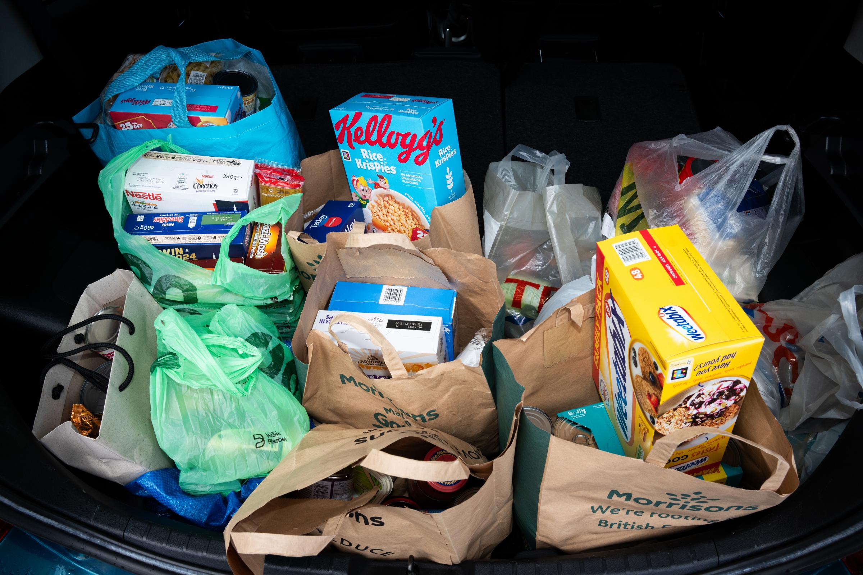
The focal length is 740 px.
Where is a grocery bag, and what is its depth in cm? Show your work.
Pixel: (616, 482)
Edge pixels: (497, 402), (779, 502)
Size in the image = √((779 - 497)² + (502 - 402)²) = 299 px
True size ≈ 32.0 cm
Distance from the camera = focal length × true size / size in the image = 740 × 32.0 / 299 = 79.2 cm
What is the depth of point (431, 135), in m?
1.039
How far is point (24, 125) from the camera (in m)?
1.085
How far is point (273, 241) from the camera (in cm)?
107.1
